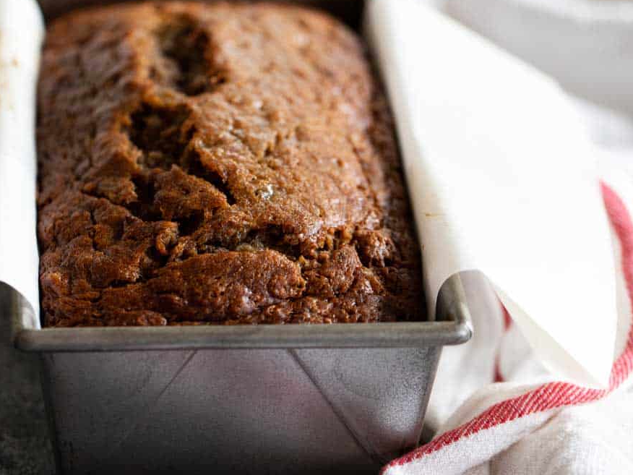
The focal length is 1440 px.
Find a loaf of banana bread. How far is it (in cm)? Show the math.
Pixel: (218, 172)
Edges: (38, 112), (413, 234)
Size in the image = √((413 - 38)² + (234 - 112)²) = 394 px
Real size ≈ 12.0 cm
Depth = focal length · real size / size in the image = 1440 · 12.0 / 394 = 43.9 cm
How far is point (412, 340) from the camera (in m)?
0.388
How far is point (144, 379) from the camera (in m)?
0.399
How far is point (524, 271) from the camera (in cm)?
42.4
